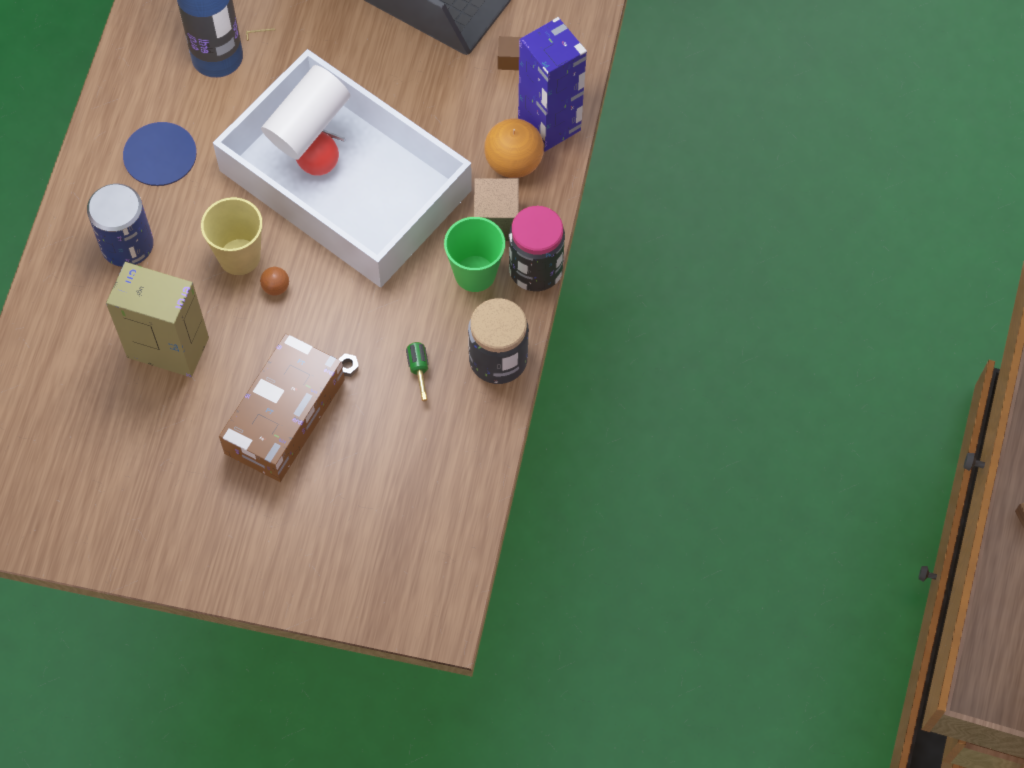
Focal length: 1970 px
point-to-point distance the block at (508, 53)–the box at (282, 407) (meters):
0.65
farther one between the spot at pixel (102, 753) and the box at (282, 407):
spot at pixel (102, 753)
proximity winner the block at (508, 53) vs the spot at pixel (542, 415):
block at (508, 53)
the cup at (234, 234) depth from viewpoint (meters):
2.74
